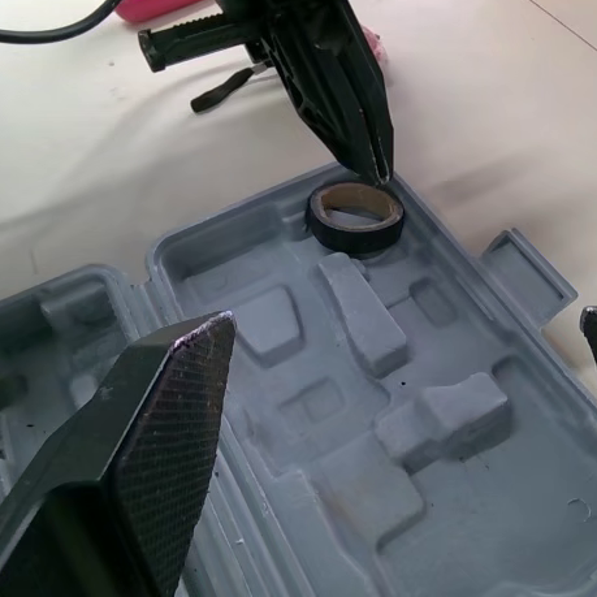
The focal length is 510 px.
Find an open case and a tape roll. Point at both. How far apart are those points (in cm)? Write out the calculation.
Open case: at (494, 519), depth ≈ 17.3 cm
Tape roll: at (354, 213), depth ≈ 24.2 cm
Gap across the image ≈ 12.5 cm
Depth gap = 24.2 − 17.3 = 6.9 cm
Distance = √(gap across the image² + depth gap²) = √(12.5² + 6.9²) = 14.3 cm
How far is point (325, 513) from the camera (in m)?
0.167
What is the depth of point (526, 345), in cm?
19.8
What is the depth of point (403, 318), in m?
0.213
